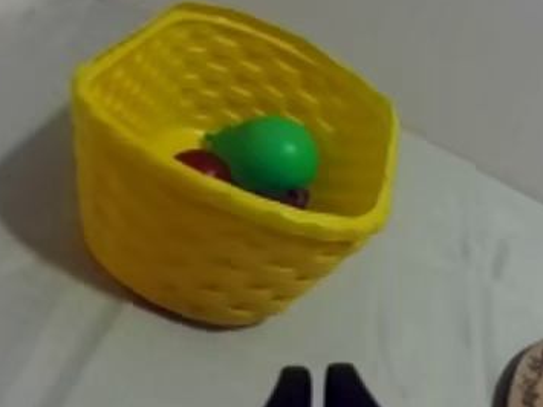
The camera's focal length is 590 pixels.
[INFO] real distance point [383, 133] to the basket seen at [190, 236]: 16.8cm
[INFO] the green pear seen at [269, 153] vs the basket seen at [190, 236] closest: the basket
[INFO] closest between point [349, 35] and point [383, 133]: point [383, 133]
[INFO] camera-to-point [196, 22] distance: 42.8cm
[INFO] point [525, 228] camera depth: 59.3cm
[INFO] point-to-point distance the green pear seen at [269, 153]–point [334, 286]: 10.5cm
[INFO] point [334, 286] distance to camera: 42.0cm
[INFO] point [279, 188] distance from lens: 41.0cm
